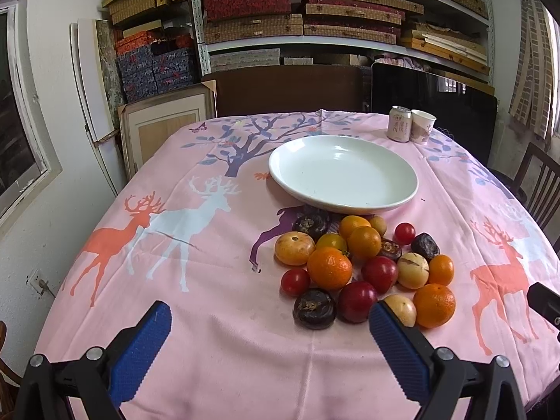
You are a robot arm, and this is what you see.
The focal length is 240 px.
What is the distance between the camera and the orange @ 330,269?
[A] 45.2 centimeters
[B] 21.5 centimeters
[B] 21.5 centimeters
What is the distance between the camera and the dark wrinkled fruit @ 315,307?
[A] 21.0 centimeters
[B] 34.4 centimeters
[A] 21.0 centimeters
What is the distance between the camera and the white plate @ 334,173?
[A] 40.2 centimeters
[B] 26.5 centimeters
[A] 40.2 centimeters
